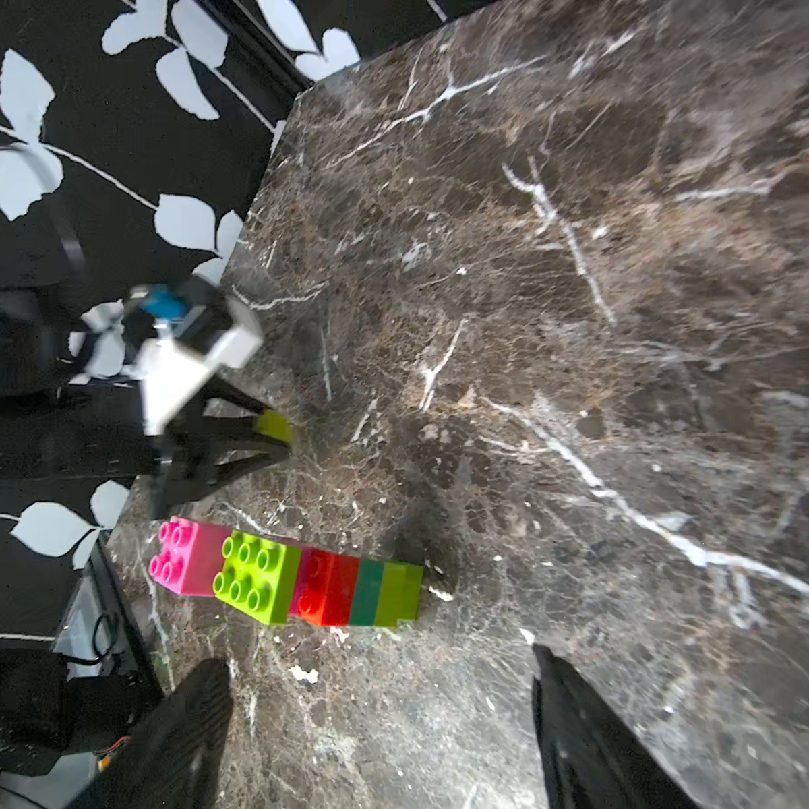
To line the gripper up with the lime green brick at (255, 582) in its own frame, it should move 0.058 m left and 0.069 m down.
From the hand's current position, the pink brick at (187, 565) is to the left.
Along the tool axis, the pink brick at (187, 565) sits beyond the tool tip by 0.101 m.
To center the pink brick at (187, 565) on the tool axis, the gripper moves 0.092 m left and 0.069 m down.
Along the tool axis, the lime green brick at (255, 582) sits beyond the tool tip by 0.091 m.
